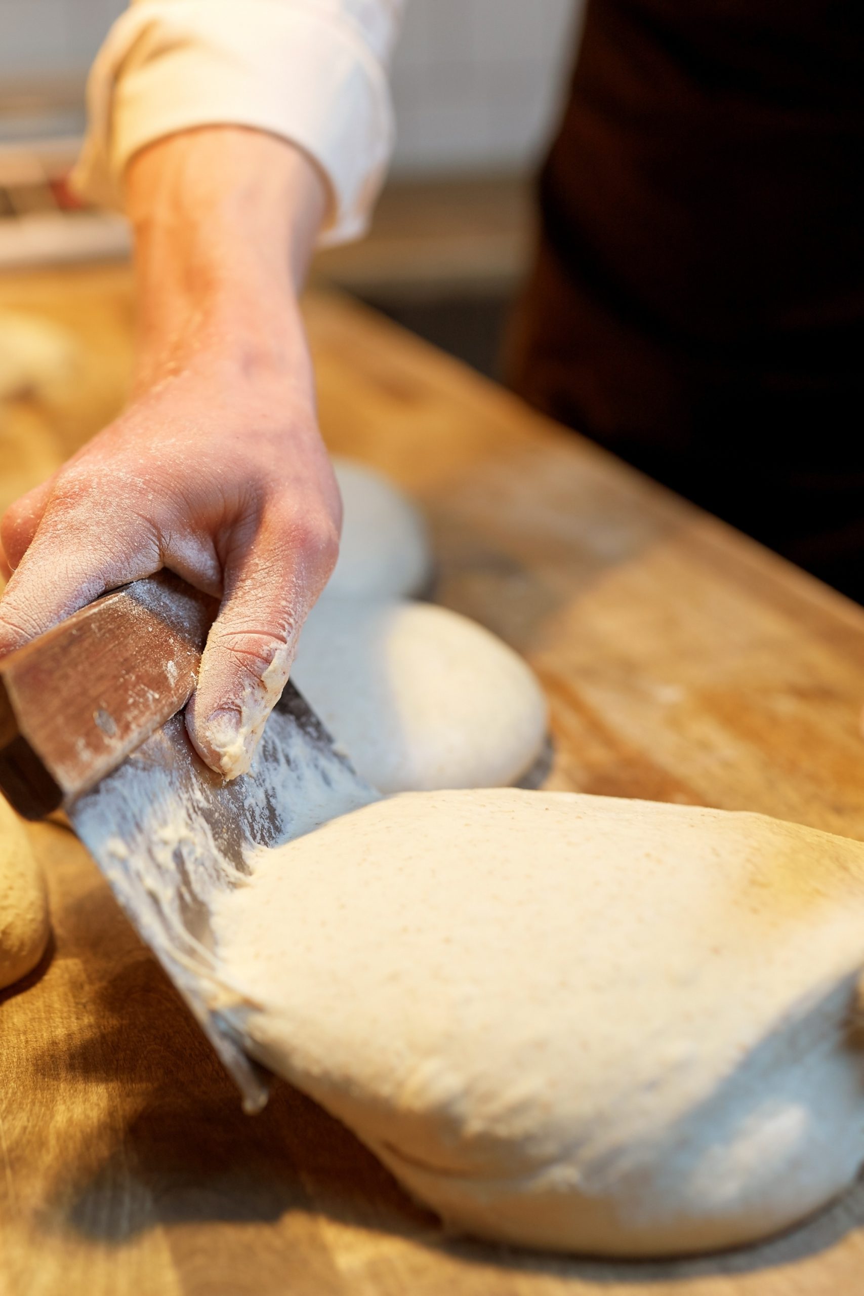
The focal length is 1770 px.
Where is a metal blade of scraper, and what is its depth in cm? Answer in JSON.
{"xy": [211, 848], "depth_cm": 53.6}
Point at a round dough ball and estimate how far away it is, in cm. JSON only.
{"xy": [418, 695], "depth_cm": 69.7}
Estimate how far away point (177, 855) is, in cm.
52.3
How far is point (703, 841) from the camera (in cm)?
53.4
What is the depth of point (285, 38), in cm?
74.3
